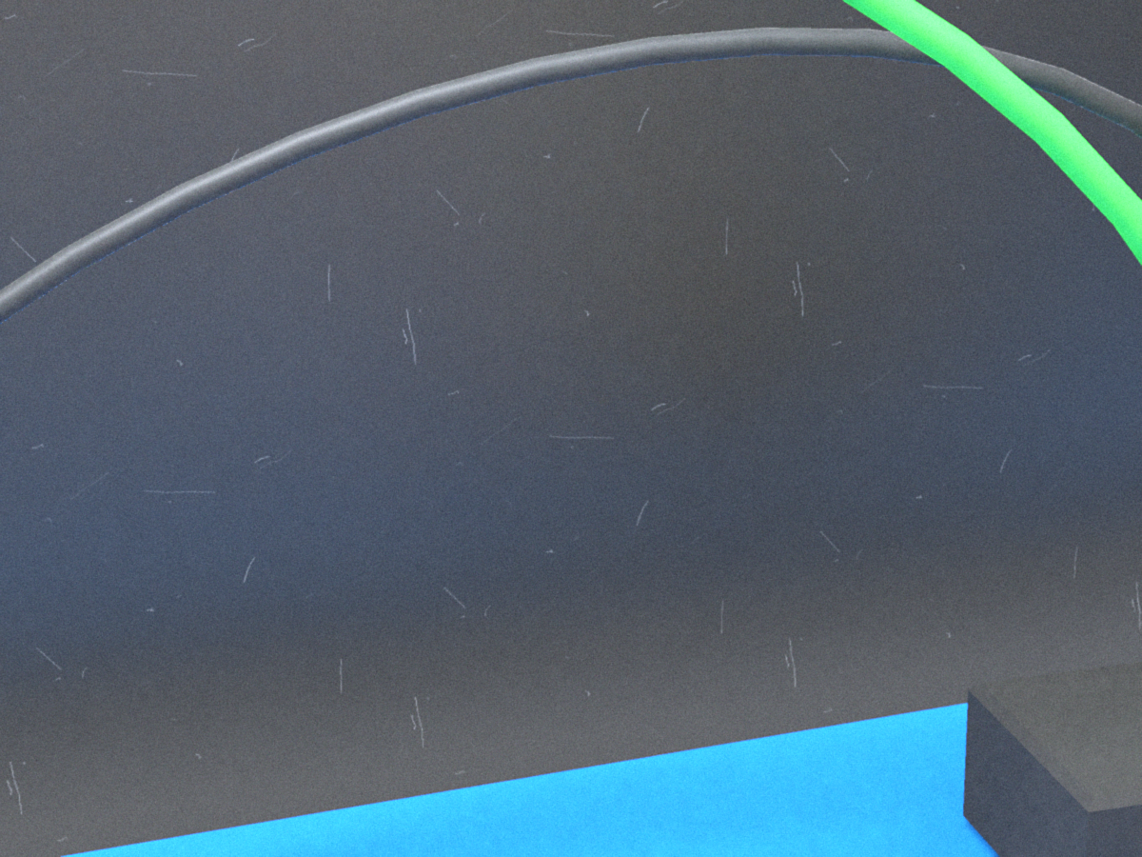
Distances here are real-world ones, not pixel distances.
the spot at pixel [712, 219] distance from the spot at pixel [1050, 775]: 16.6 cm
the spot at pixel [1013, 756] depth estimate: 67.9 cm
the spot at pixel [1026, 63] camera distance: 61.7 cm
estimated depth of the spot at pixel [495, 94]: 60.0 cm
